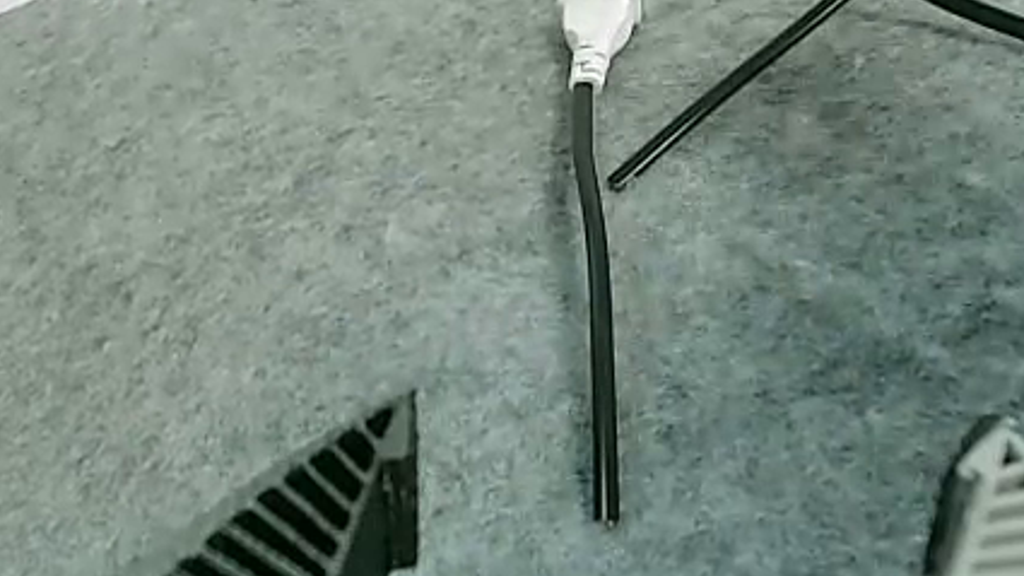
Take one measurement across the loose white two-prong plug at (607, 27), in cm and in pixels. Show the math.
Physical size ≈ 2.1 cm
Edges: (564, 34), (636, 23)
Apparent size = √((636 − 564)² + (34 − 23)²) = 73 px
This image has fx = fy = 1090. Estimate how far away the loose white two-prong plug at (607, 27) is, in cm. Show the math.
Depth = focal length × physical size / apparent size = 1090 × 2.1 / 73 = 31.4 cm
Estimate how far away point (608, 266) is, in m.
0.252
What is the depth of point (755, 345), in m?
0.234
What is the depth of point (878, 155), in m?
0.261
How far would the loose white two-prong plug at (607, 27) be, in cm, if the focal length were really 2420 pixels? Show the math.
Depth = focal length × physical size / apparent size = 2420 × 2.1 / 73 = 69.6 cm
